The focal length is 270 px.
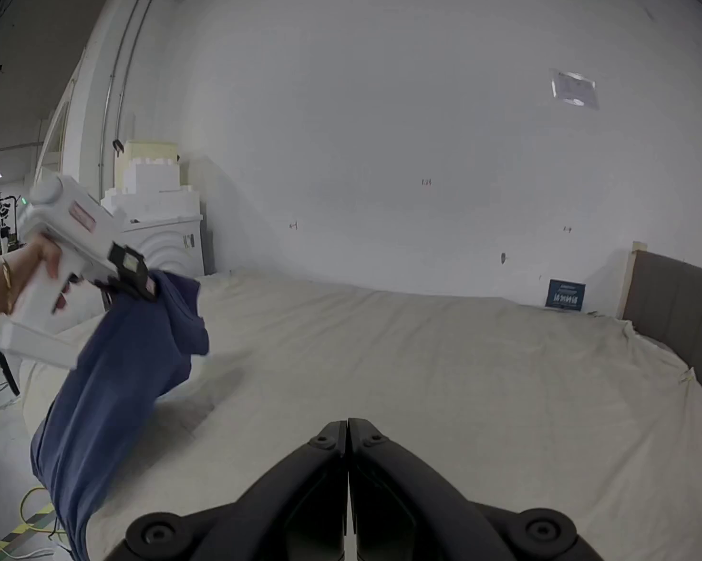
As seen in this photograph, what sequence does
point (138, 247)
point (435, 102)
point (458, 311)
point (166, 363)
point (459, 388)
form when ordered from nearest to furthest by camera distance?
point (166, 363) < point (459, 388) < point (458, 311) < point (435, 102) < point (138, 247)

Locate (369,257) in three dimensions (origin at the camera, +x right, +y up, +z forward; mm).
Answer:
(82, 103, 1213)

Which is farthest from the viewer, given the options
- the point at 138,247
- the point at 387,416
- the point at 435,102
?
the point at 138,247

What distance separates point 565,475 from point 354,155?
1260 mm

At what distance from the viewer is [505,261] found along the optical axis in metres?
0.992

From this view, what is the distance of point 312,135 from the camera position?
46.71 inches

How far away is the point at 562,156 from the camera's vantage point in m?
0.802

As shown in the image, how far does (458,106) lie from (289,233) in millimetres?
986

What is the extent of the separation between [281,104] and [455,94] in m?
0.851

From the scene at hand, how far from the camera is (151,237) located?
3.658ft

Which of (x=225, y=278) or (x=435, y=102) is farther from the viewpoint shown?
(x=225, y=278)

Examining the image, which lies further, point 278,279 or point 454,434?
point 278,279

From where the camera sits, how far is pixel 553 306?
0.936 meters

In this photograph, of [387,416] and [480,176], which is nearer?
[387,416]

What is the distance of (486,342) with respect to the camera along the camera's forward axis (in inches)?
24.93

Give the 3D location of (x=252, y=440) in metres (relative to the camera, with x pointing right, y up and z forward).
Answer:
(-0.145, -0.231, 0.334)

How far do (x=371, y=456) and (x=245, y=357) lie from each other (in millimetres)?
556

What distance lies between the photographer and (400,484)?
58 millimetres

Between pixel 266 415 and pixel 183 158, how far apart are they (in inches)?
74.68

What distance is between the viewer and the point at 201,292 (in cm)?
103.5

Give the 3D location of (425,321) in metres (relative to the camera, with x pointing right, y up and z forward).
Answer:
(0.221, -0.118, 0.780)

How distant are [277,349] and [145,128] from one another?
7.422 feet

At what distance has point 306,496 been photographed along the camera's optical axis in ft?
0.189
